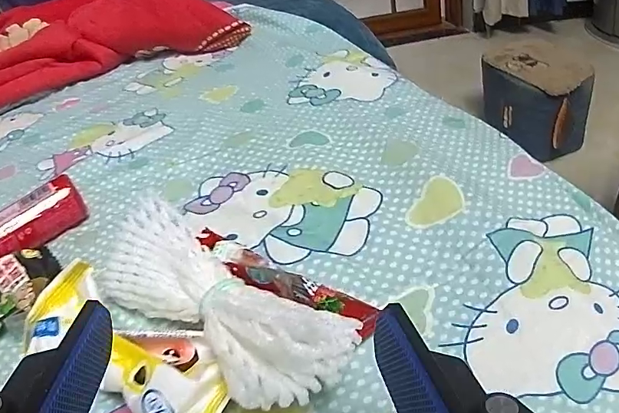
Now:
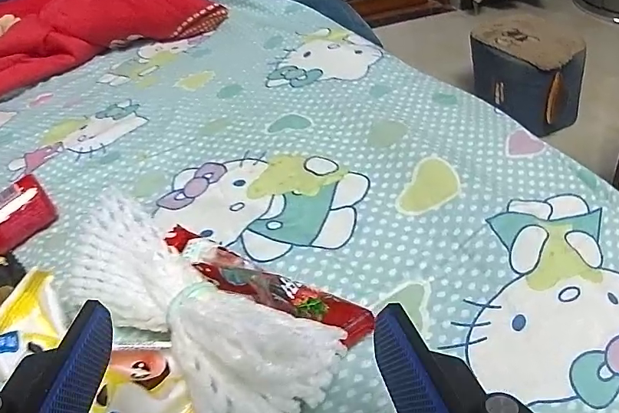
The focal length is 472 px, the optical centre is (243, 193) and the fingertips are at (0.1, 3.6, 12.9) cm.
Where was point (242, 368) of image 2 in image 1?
[272, 350]
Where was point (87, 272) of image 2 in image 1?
[123, 267]
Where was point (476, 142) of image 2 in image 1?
[481, 164]
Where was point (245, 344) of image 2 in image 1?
[277, 327]
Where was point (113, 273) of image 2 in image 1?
[149, 268]
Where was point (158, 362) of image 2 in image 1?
[187, 350]
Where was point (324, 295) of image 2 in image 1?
[340, 295]
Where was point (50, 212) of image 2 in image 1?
[81, 211]
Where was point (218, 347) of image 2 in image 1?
[251, 331]
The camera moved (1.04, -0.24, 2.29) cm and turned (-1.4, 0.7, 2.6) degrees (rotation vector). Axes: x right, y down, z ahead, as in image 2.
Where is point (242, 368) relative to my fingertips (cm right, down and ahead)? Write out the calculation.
Same point in image 1: (272, 350)
Lens distortion: small
With the camera's turn undone = (272, 350) rotated by (1.4, -0.7, -2.6) degrees = (273, 336)
Disparity in y = 336 - 368 = -32 px
Pixels from centre = 336 - 193 = 143 px
Depth = (focal length * move down - pixels from centre * move ahead) / disparity = (472 * (-0.24) - 143 * 2.29) / (-32) = (-113.28 - 327.47) / (-32) = -440.75 / (-32) = 13.8 cm
Right of the camera ~ 0.0 cm
Down from the camera ~ 5.4 cm
Offset = (right, down, depth) - fingertips = (0.0, 5.4, 13.8) - (0.1, 3.6, 12.9) = (-0.1, 1.8, 0.9) cm
Would the fingertips close on that exact spot? no
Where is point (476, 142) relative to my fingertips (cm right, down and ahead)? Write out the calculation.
Same point in image 1: (481, 164)
Lens distortion: too large to triangulate
Estimated depth ~ 25.2 cm
Right of the camera ~ 13.7 cm
Down from the camera ~ -3.0 cm
Offset = (right, down, depth) - fingertips = (13.7, -3.0, 25.2) - (0.1, 3.6, 12.9) = (13.6, -6.6, 12.3) cm
Would the fingertips close on that exact spot? no
